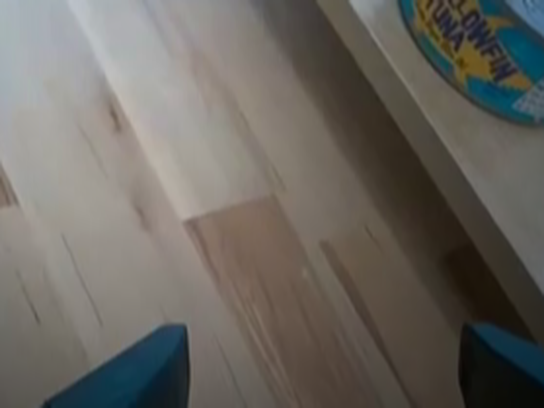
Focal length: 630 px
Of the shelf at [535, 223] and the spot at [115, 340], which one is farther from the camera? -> the shelf at [535, 223]
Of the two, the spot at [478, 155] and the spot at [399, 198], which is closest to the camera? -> the spot at [478, 155]
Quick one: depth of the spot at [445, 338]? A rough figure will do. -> 22 cm
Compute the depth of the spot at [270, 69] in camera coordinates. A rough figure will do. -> 25 cm
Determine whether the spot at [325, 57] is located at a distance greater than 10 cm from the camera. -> yes
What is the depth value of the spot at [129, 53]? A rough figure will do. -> 22 cm
